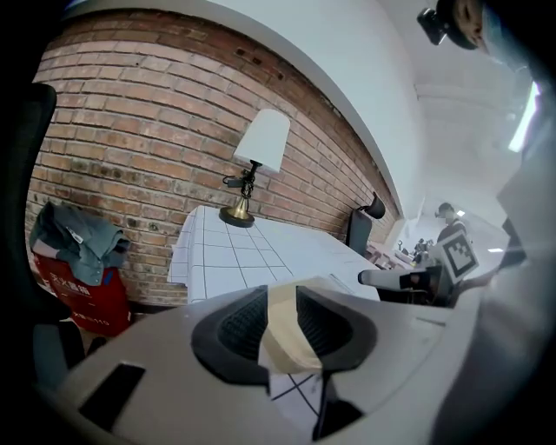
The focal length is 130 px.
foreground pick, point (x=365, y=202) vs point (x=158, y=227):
point (x=158, y=227)
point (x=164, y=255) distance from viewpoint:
47.1 centimetres
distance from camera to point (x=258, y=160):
34.6 centimetres
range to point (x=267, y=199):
61.6 centimetres
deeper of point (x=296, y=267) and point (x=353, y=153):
point (x=353, y=153)
